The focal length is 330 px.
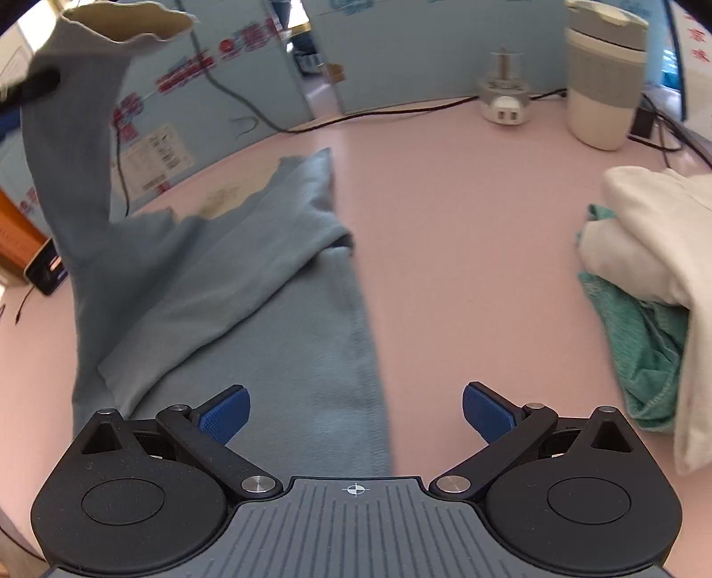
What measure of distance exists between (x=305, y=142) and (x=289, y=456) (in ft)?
1.078

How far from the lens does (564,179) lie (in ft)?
0.747

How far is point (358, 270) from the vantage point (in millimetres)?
232

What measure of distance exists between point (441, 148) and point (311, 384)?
24.2cm

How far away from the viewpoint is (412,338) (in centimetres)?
19.5

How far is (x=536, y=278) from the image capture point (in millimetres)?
192

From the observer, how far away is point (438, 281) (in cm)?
21.0

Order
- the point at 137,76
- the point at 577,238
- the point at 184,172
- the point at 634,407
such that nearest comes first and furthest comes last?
the point at 634,407
the point at 577,238
the point at 137,76
the point at 184,172

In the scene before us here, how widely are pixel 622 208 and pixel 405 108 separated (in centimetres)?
29.7

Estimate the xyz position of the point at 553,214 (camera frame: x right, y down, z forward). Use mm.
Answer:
(148, -70, 213)

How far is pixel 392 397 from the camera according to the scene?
0.180 meters

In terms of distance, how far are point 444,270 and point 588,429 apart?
156 mm

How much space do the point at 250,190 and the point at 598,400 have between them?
34.8 cm

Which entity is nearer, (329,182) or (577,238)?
(577,238)

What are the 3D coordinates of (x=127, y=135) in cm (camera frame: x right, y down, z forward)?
(-29.2, -21.8, 30.6)

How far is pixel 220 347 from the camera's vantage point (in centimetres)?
22.4

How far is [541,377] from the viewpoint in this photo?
0.162m

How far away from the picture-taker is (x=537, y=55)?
10.15 inches

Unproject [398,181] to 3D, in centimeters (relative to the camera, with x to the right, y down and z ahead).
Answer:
(3.5, -10.8, 27.1)

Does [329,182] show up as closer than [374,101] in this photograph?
Yes

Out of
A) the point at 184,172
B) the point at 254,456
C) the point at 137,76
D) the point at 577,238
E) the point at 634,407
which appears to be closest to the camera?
the point at 634,407

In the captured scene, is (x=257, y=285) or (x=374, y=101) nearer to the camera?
(x=257, y=285)

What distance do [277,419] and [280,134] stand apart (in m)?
0.345
